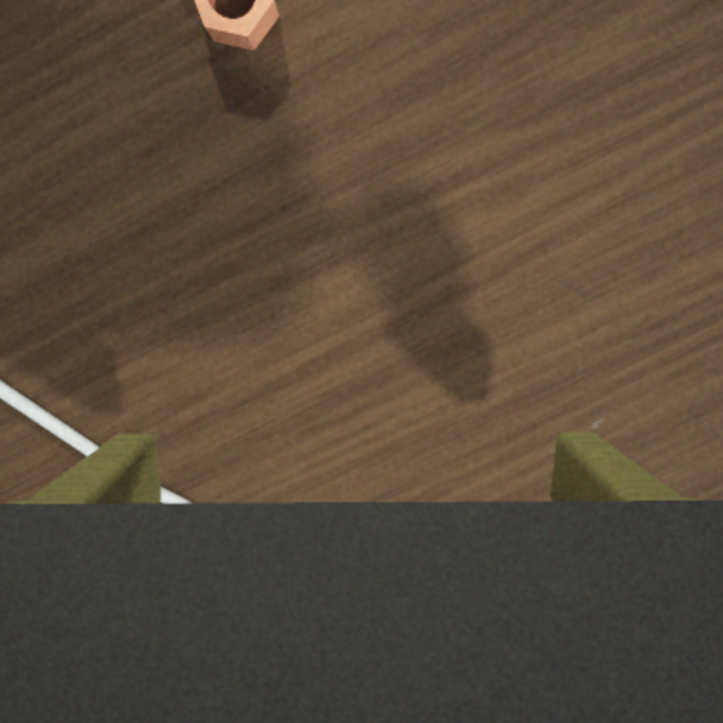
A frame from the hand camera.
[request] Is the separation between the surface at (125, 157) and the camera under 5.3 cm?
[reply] nope
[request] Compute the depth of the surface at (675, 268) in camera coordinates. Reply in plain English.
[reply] The surface at (675, 268) sits about 13.1 cm away.
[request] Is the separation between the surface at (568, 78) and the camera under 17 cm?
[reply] yep
